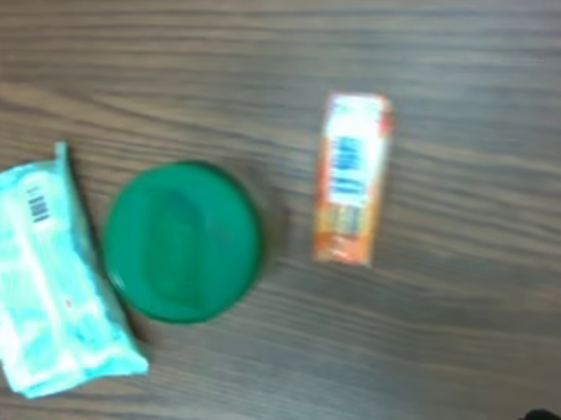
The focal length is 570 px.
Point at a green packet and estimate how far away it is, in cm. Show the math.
Location: (64, 345)
Edge pixels: (2, 173), (80, 382)
Apparent size = sqrt((80 - 2)**2 + (382 - 173)**2) = 223 px
True size ~ 12.6 cm
Depth = focal length * true size / apparent size = 570 * 12.6 / 223 = 32.2 cm
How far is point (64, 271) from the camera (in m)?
0.307
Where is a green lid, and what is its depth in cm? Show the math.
Location: (185, 239)
Edge pixels: (104, 242), (262, 242)
Apparent size = 262 - 104 = 158 px
True size ~ 6.4 cm
Depth = focal length * true size / apparent size = 570 * 6.4 / 158 = 23.1 cm
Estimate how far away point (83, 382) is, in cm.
31.1
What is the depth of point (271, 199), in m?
0.304
